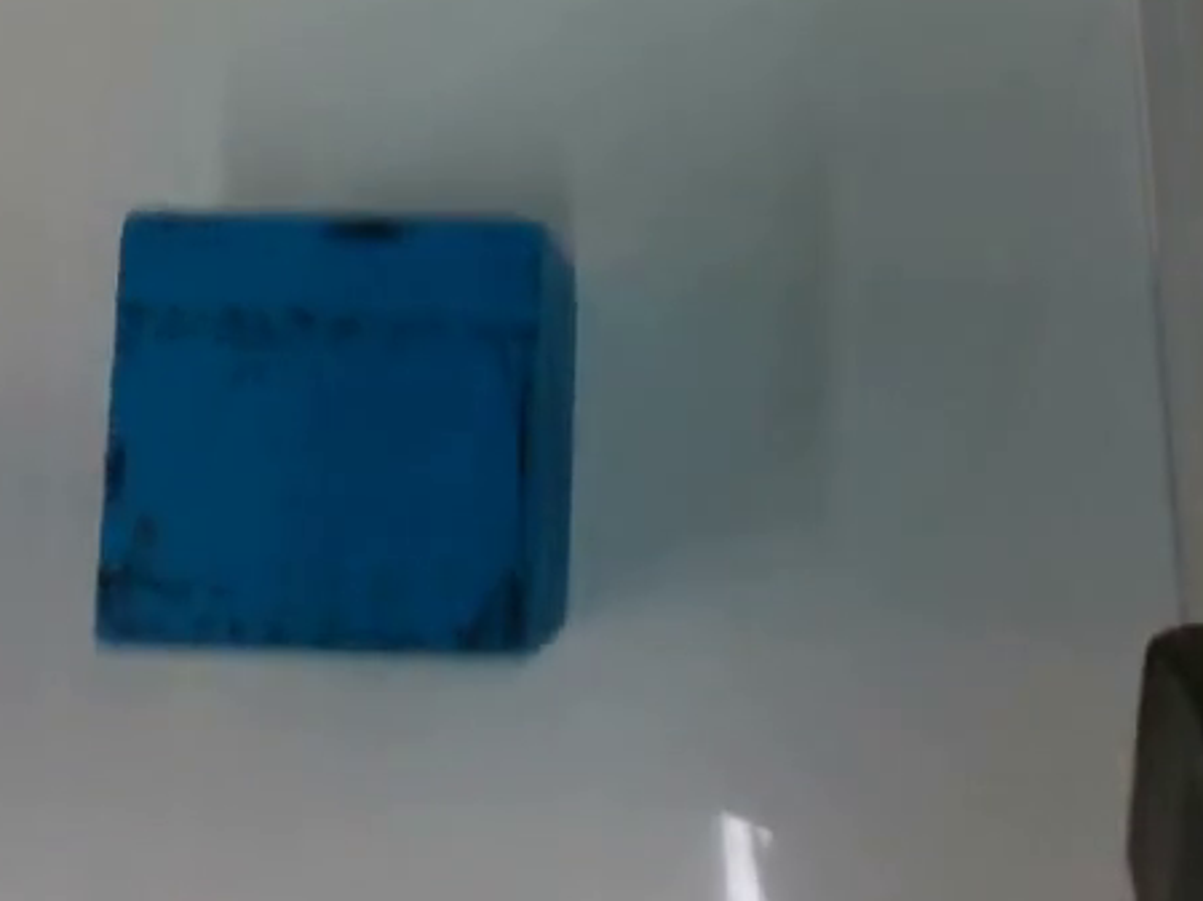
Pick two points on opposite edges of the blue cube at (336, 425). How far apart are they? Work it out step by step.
Physical size ≈ 4.9 cm
Endpoints: (330, 649), (343, 219)
Apparent size = √((343 − 330)² + (649 − 219)²) = 430 px
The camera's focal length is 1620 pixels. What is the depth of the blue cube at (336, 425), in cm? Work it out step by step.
Depth = focal length × physical size ÷ apparent size = 1620 × 4.9 ÷ 430 = 18.5 cm
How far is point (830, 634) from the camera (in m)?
0.225
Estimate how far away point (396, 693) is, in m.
0.229
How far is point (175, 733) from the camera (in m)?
0.231
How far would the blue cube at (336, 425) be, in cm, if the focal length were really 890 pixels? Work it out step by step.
Depth = focal length × physical size ÷ apparent size = 890 × 4.9 ÷ 430 = 10.1 cm
